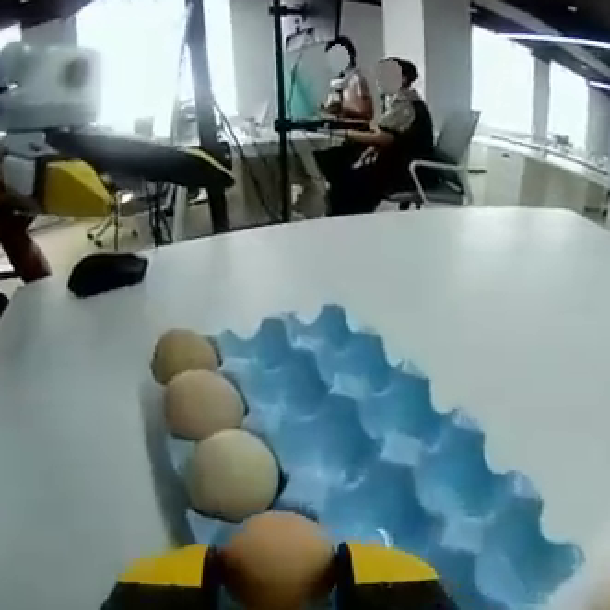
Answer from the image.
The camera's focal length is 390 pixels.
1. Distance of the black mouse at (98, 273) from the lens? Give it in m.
0.400 m.
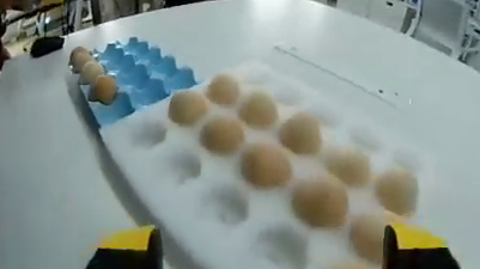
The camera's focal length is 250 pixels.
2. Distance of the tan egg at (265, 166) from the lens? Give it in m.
0.194 m.
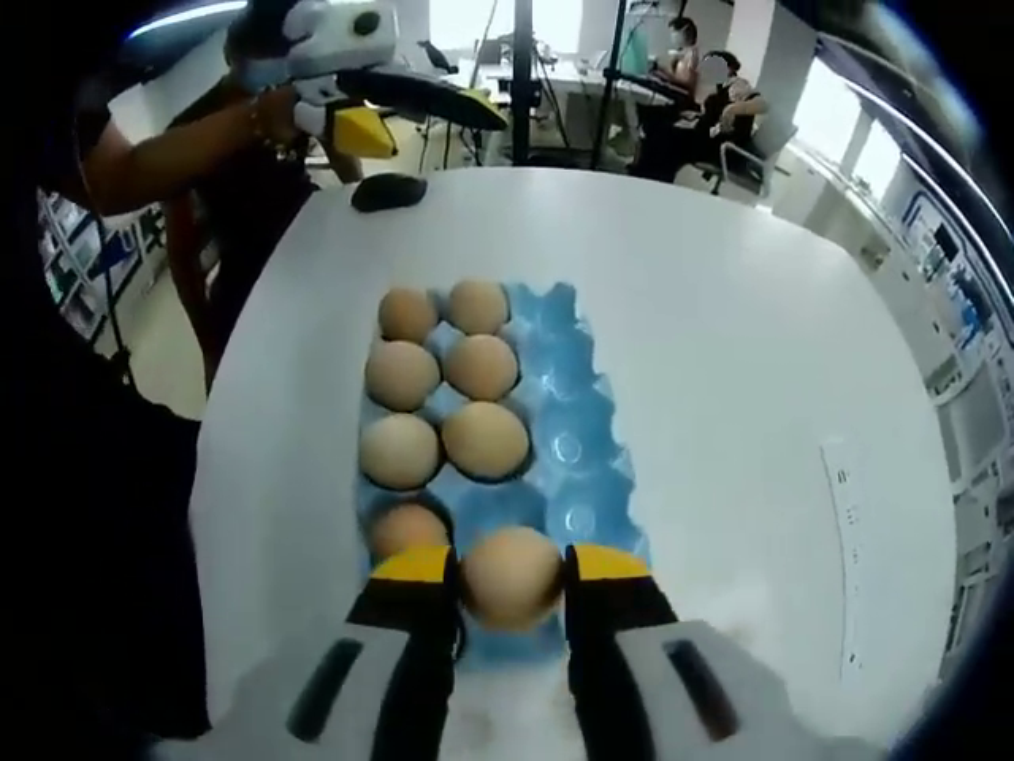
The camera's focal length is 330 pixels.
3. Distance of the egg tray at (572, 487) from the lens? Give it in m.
0.170 m.
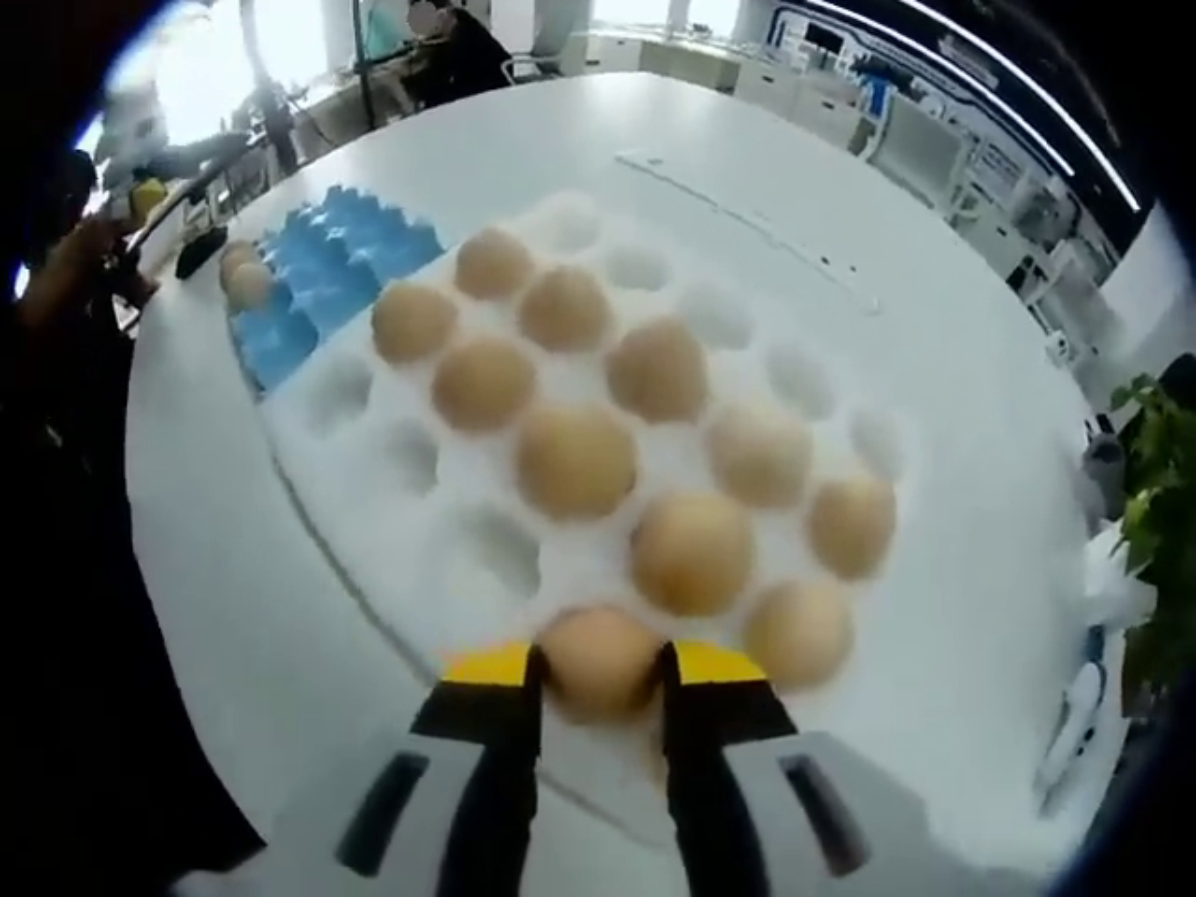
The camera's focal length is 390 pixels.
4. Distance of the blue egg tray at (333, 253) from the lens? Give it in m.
0.193 m.
